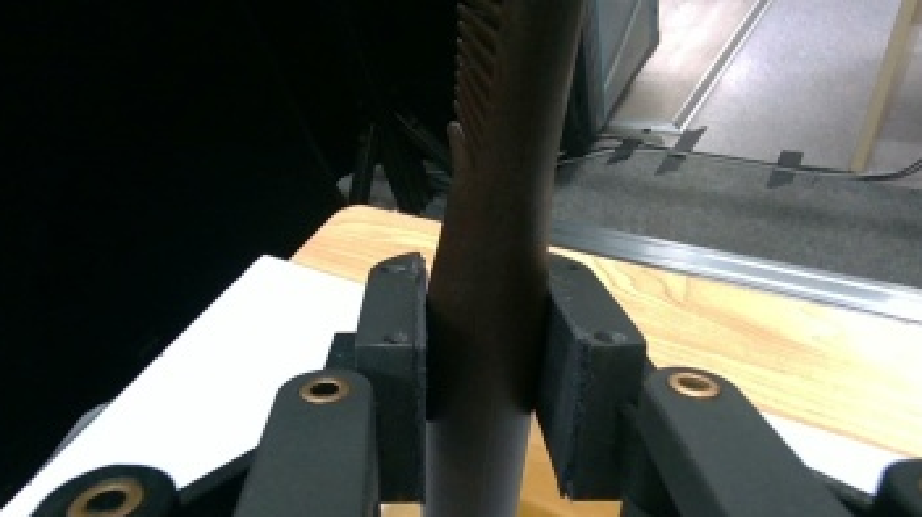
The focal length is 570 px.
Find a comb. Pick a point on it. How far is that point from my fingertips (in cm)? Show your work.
Where the fingertips would meet: at (480, 347), depth ≈ 11.2 cm
Comb: at (497, 169), depth ≈ 8.3 cm
Ahead = object depth − fingertip depth = 8.3 − 11.2 = -2.9 cm
Right of the fingertips ≈ 0.0 cm
Down from the fingertips ≈ -2.8 cm
Straight-line distance = √(ahead² + right² + down²) = √((-2.9)² + 0.0² + (-2.8)²) = 4.0 cm
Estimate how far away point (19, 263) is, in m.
0.797
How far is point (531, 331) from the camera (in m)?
0.092
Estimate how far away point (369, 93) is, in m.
1.311
